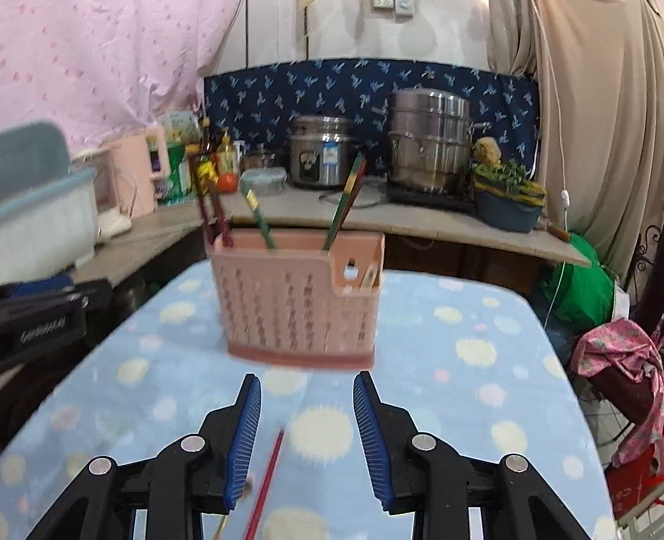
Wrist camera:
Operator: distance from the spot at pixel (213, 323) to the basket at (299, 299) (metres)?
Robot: 0.188 m
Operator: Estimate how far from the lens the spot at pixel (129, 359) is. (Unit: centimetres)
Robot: 35.6 cm
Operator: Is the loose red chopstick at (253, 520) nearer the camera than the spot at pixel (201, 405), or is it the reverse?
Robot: the loose red chopstick at (253, 520)
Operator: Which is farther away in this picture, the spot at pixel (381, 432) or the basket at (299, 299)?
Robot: the basket at (299, 299)
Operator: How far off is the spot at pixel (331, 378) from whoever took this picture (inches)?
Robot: 13.7 in
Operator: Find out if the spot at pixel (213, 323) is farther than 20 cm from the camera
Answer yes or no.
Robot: yes
